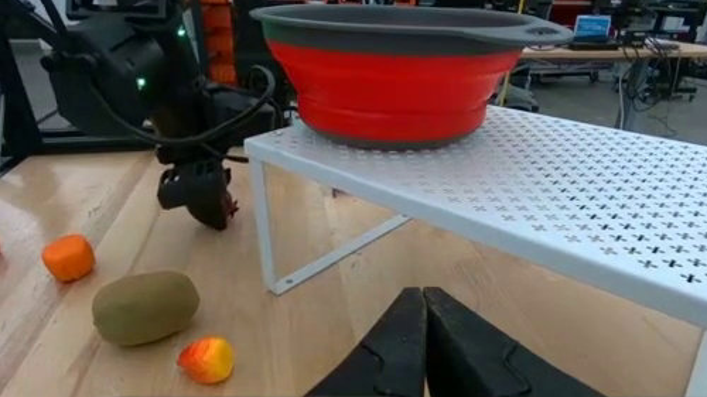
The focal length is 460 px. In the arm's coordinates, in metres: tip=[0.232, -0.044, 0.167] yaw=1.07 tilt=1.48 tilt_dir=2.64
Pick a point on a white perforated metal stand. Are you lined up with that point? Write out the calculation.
White perforated metal stand: pixel (666, 219)
Spot straight below the gripper: below the picture
Offset right in the picture ≈ 0.134 m
Offset up in the picture ≈ 0.114 m
Picture right, in the arm's axes = (cos(yaw), sin(yaw)) = (cos(1.07), sin(1.07)) = (0.480, 0.877)
Picture up, in the arm's axes = (-sin(yaw), cos(yaw)) = (-0.877, 0.480)
Move = offset right * picture right + offset up * picture up = 0.134 * (0.480, 0.877) + 0.114 * (-0.877, 0.480) = (-0.036, 0.172) m
Goal = tip + move = (0.232, -0.044) + (-0.036, 0.172) = (0.196, 0.128) m
Length of the move = sqrt((-0.036)^2 + 0.172^2) = 0.176 m
Lined up (within 0.02 m)? 0.176 >= 0.02, so no
